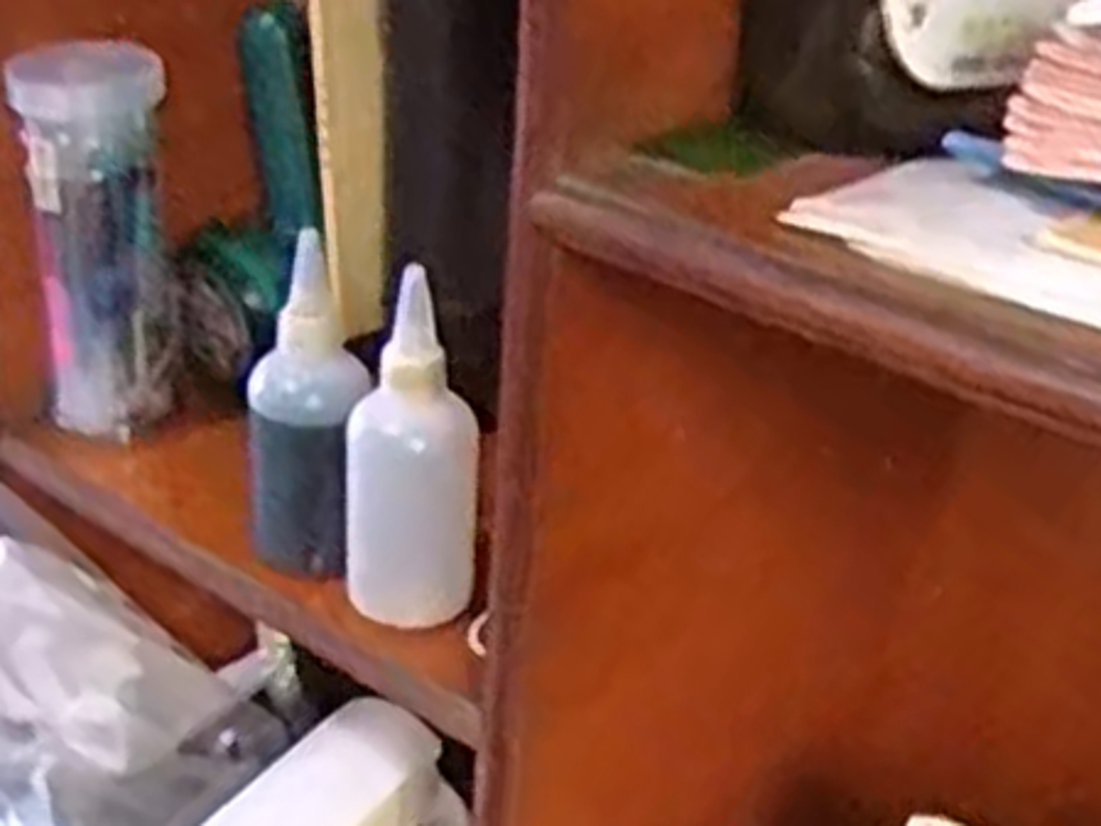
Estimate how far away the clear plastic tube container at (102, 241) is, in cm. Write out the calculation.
Endpoints: (79, 39), (135, 435)
Actual size ≈ 16.2 cm
Apparent size = √((135 − 79)² + (435 − 39)²) = 400 px
Focal length ≈ 1660 px
Distance = focal length × actual size ÷ apparent size = 1660 × 16.2 ÷ 400 = 67.2 cm
